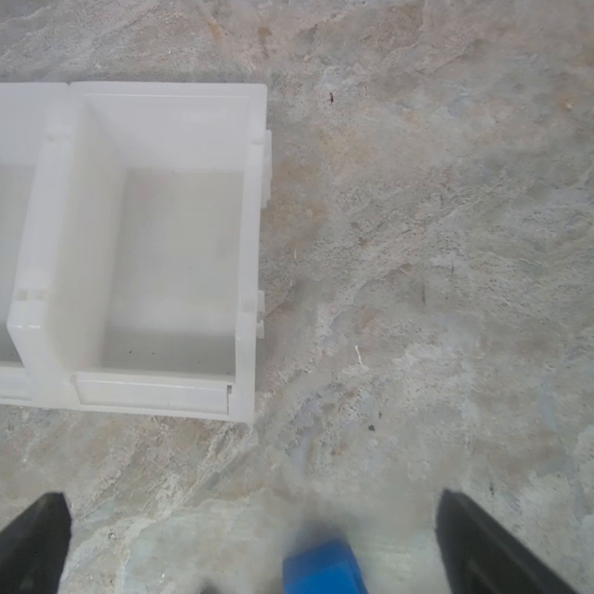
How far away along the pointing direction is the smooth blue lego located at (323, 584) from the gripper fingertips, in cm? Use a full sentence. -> For the fingertips to be even with the smooth blue lego located at (323, 584), the arm must advance 6.3 cm.
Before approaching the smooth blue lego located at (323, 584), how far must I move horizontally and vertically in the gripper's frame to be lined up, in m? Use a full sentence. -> The alignment correction needed for the smooth blue lego located at (323, 584) in gripper coordinates is 0.033 m to the right and 0.142 m down.
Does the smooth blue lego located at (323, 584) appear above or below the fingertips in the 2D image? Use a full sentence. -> The smooth blue lego located at (323, 584) appears below the fingertips in the 2D image.
